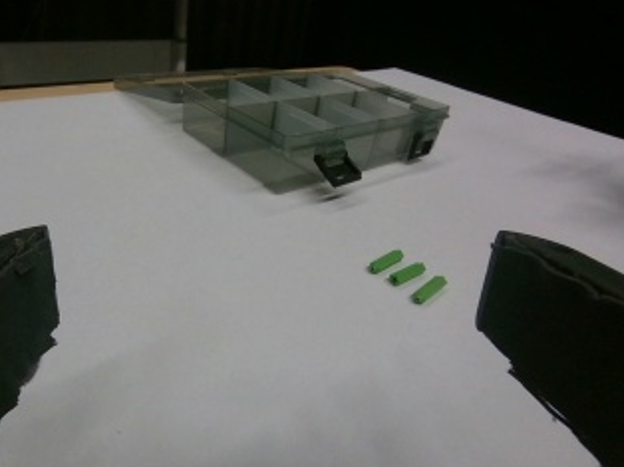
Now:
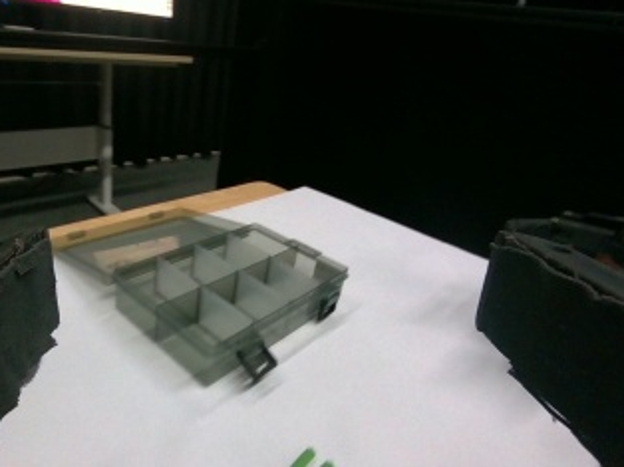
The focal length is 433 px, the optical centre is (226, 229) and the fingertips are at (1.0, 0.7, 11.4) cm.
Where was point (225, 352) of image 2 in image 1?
[301, 154]
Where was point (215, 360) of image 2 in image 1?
[289, 172]
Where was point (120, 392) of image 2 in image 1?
[183, 188]
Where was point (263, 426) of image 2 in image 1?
[342, 230]
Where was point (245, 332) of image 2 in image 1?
[327, 134]
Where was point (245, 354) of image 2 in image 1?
[324, 159]
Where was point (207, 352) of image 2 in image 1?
[282, 145]
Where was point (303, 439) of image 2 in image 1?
[390, 245]
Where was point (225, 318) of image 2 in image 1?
[304, 125]
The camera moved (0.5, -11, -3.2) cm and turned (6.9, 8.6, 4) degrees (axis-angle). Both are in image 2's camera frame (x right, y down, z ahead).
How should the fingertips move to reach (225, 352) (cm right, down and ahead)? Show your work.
Same point in image 1: (301, 154)
Lens distortion: small
With the camera's turn undone = (301, 154) rotated by (-6.9, -8.6, -4) degrees = (231, 205)
Shift in y = 205 - 352 = -147 px
Pixels from centre = 205 - 229 = -24 px
Depth = (focal length * move down - pixels from centre * move ahead) / shift = (433 * (-11) - (-24) * (-3.2)) / (-147) = (-4763 - 76.8) / (-147) = -4839.8 / (-147) = 32.9 cm
Right of the camera = (x - centre x) * depth / focal length = (225 - 226) * 32.9 / 433 = -0.1 cm
Down from the camera = (y - centre y) * depth / focal length = (352 - 229) * 32.9 / 433 = 9.3 cm
From the fingertips = (right, down, depth) - fingertips = (-0.1, 9.3, 32.9) - (1.0, 0.7, 11.4) = (-1.1, 8.6, 21.5) cm
Would the fingertips close on that exact spot? no
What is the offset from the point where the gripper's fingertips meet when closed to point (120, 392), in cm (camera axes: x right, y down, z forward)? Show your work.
Same point in image 1: (183, 188)
Lens distortion: small
With the camera's turn undone = (183, 188) rotated by (-6.9, -8.6, -4) degrees = (115, 245)
Shift in y = 245 - 392 = -147 px
Pixels from centre = 245 - 229 = 16 px
Depth = (focal length * move down - pixels from centre * move ahead) / shift = (433 * (-11) - 16 * (-3.2)) / (-147) = (-4763 - (-51.2)) / (-147) = -4711.8 / (-147) = 32.1 cm
Right of the camera ≈ -7.9 cm
Down from the camera ≈ 12.2 cm
From the fingertips = (right, down, depth) - fingertips = (-7.9, 12.2, 32.1) - (1.0, 0.7, 11.4) = (-8.9, 11.5, 20.7) cm
Would the fingertips close on that exact spot? no
